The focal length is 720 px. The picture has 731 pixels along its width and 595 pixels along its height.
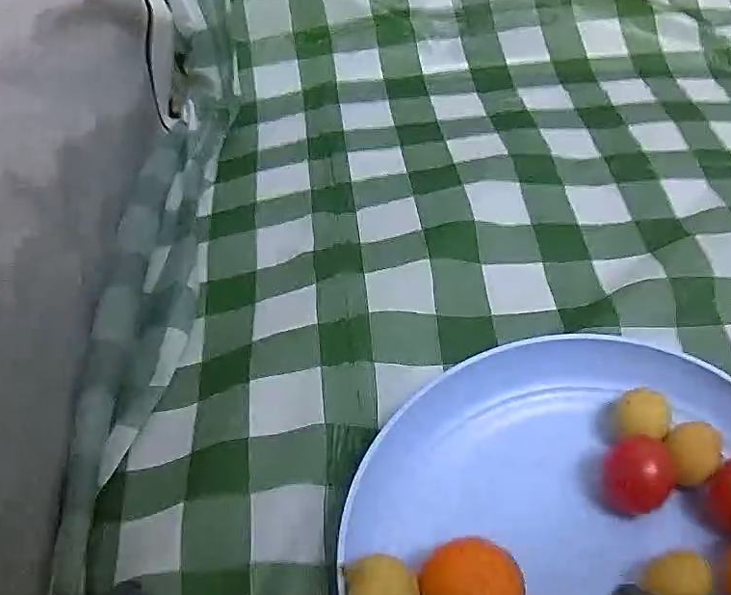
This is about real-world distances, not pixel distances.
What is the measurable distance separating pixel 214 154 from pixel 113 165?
0.097 metres

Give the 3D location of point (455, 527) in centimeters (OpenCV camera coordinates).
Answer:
(3.4, 8.7, 26.2)

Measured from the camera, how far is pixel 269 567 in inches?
10.04

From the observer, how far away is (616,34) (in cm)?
49.6

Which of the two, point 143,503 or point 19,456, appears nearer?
point 19,456

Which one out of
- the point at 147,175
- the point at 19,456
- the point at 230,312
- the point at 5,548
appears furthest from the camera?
the point at 147,175

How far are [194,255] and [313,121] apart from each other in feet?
0.463

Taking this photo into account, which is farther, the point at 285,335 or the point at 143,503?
the point at 285,335

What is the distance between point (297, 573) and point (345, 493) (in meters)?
0.038

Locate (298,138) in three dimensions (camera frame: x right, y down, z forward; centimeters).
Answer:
(-4.4, -10.6, 46.8)

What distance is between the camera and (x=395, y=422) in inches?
10.89

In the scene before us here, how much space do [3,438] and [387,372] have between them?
0.538 ft

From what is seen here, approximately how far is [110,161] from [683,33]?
41.6 centimetres

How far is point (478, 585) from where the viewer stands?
0.222 meters

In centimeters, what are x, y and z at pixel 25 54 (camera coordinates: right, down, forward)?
(-16.9, -12.8, 31.8)

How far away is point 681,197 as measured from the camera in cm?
39.4

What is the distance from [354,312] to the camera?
1.119 ft

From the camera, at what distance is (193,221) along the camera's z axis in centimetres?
41.1

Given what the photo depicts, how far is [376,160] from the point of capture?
43.8cm

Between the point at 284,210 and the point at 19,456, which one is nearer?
the point at 19,456

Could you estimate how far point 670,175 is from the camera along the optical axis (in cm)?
40.7

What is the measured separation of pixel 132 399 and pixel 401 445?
128 mm

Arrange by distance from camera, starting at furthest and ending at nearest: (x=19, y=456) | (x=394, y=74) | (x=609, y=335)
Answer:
(x=394, y=74) → (x=609, y=335) → (x=19, y=456)
